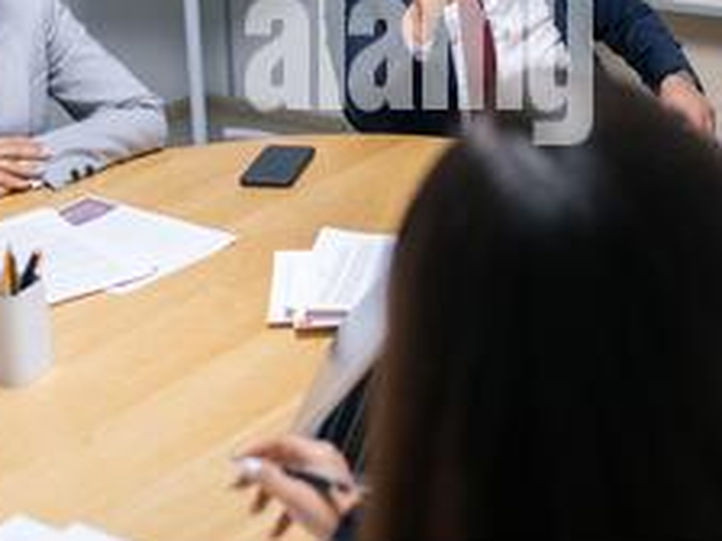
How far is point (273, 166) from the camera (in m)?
2.199
